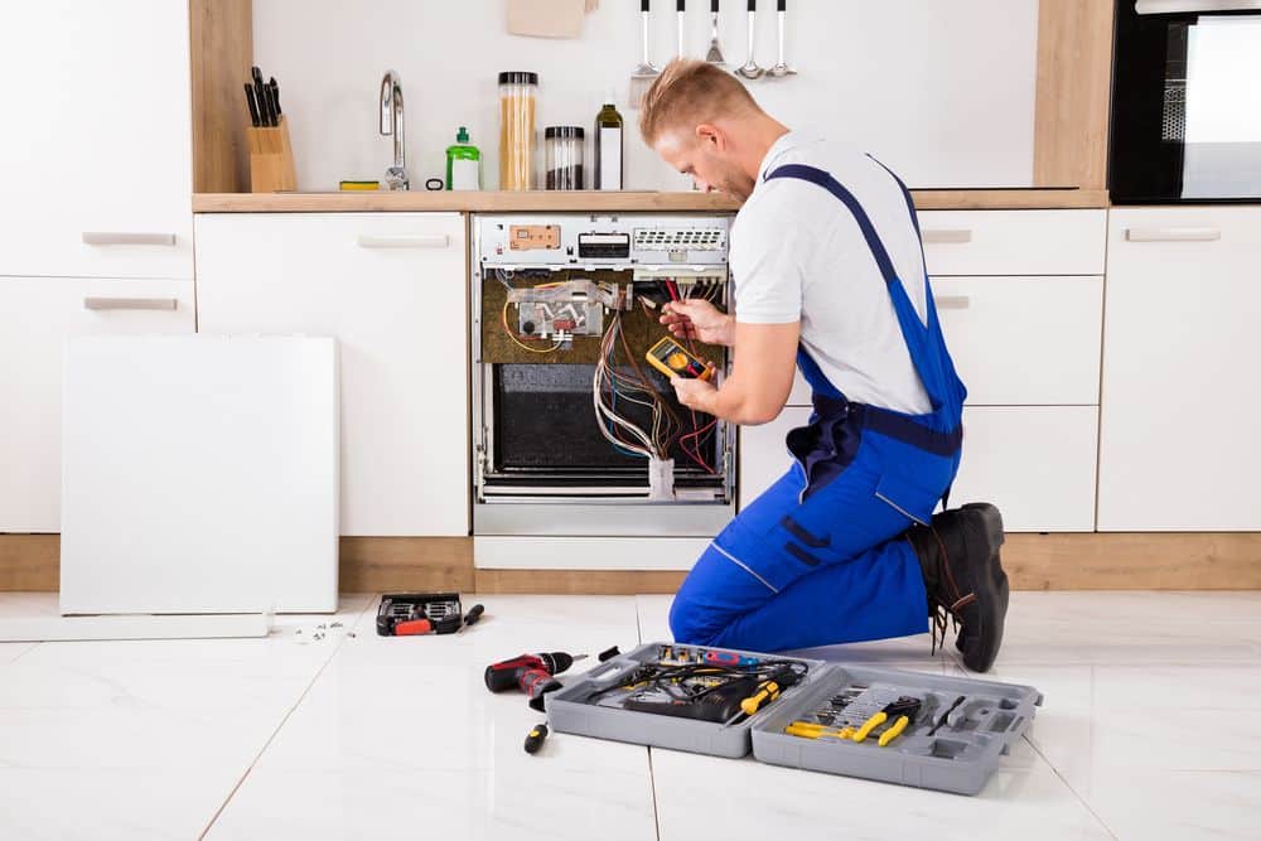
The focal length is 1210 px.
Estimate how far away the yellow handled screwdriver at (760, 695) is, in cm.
181.1
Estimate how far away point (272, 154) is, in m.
3.00
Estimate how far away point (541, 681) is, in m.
2.02
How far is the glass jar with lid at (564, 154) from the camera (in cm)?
318.4
